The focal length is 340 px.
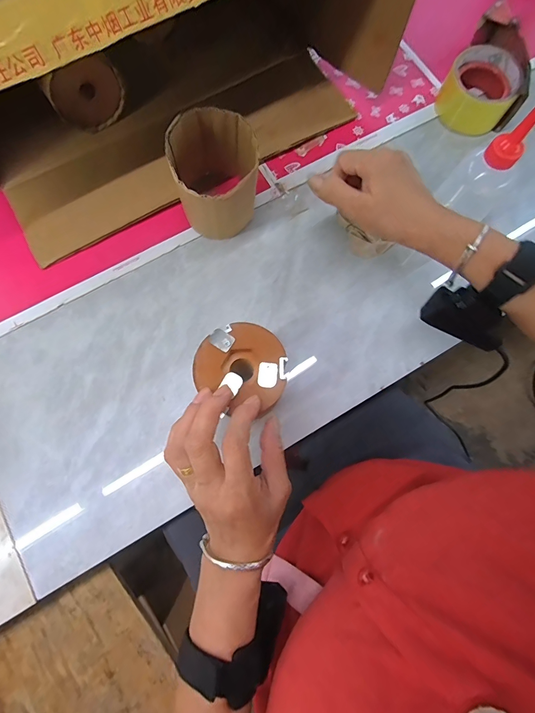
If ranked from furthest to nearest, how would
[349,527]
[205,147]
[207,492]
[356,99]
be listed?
[356,99] > [205,147] > [349,527] > [207,492]

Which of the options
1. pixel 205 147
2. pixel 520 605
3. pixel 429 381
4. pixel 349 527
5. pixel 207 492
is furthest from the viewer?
pixel 429 381

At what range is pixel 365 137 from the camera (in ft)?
1.47

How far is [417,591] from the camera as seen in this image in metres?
0.21

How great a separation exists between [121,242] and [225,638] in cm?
40.3

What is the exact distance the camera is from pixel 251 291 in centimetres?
40.2

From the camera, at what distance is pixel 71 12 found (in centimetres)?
25.9

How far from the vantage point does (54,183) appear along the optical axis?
1.397 ft

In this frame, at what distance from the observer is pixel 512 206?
45.8 centimetres

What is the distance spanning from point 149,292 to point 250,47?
13.62 inches

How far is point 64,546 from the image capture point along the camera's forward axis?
34.1 cm

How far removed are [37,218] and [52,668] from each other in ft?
2.23

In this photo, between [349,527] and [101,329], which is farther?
[101,329]

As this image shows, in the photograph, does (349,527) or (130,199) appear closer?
(349,527)

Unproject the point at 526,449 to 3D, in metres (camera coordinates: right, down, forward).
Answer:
(0.837, 0.300, 1.103)

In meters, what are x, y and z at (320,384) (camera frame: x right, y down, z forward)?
(0.059, 0.031, 0.381)

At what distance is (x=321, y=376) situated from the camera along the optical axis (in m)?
0.38

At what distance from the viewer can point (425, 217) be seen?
28.0cm

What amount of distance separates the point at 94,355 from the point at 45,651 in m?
0.53

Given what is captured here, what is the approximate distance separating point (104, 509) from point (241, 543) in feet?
0.57

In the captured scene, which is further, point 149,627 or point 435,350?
point 149,627

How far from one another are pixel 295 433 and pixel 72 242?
34.4 cm

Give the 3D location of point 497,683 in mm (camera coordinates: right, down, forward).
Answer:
(110, 157, 166)
